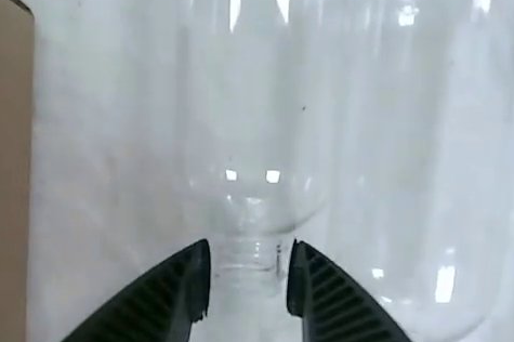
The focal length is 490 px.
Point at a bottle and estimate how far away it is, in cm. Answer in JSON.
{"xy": [422, 209], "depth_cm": 14.9}
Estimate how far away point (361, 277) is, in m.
0.154
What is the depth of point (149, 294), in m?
0.114
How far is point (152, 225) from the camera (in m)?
0.154
